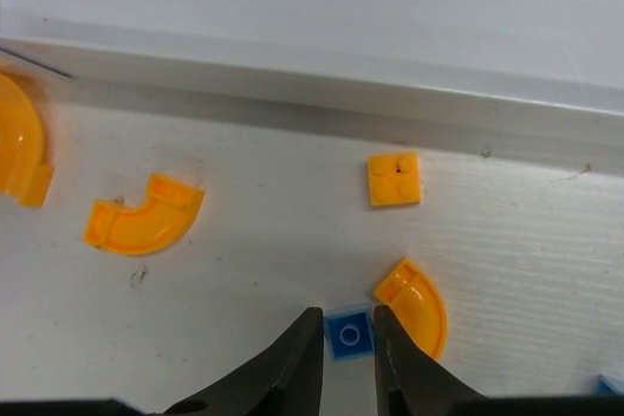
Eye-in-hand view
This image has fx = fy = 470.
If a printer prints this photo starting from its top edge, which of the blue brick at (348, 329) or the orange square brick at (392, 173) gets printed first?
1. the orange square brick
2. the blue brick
1.
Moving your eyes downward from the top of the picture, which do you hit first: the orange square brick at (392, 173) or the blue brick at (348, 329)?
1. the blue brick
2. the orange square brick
2.
